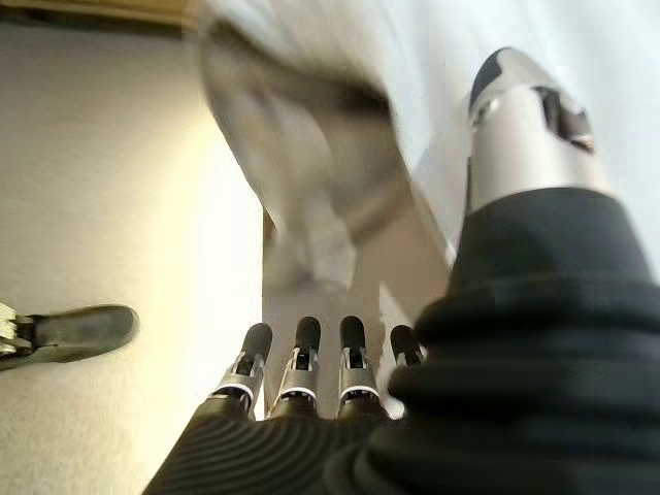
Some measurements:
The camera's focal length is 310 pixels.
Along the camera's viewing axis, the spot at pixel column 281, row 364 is 25.3cm out.
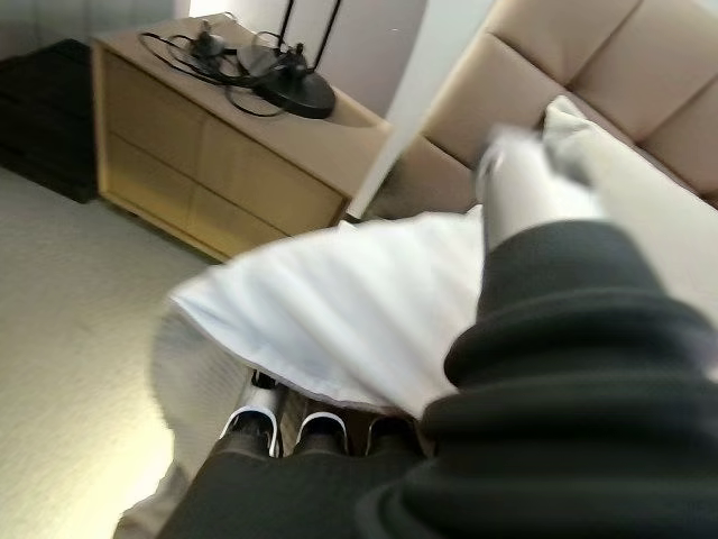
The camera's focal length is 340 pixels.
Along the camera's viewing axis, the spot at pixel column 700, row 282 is 51.1cm out.
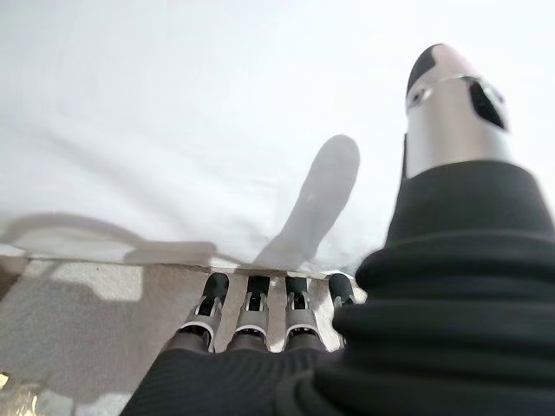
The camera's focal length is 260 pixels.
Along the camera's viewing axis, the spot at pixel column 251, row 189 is 11.5cm out.
